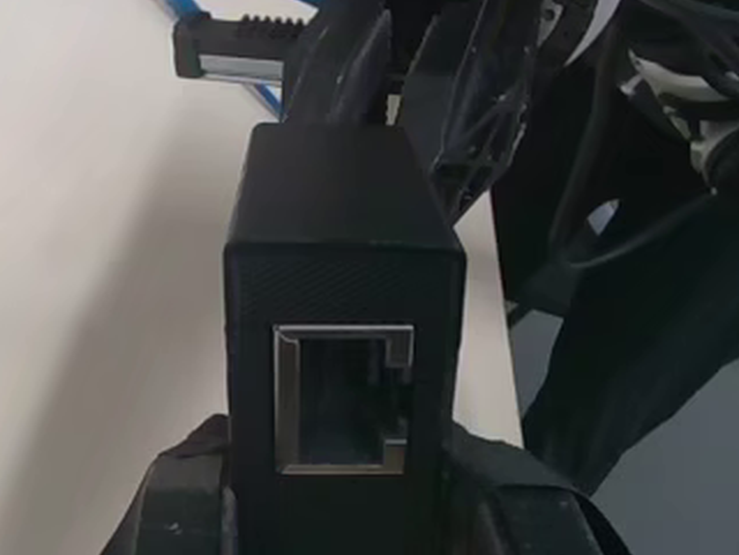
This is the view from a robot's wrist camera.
depth to the small black box located at (342, 419) (cm) = 8.0
estimated depth of point (393, 493) (cm) = 8.0
point (132, 149) depth value (cm) = 36.9
distance camera to point (486, 500) (cm) = 7.6
range point (165, 389) to point (132, 149) (cm) = 14.1
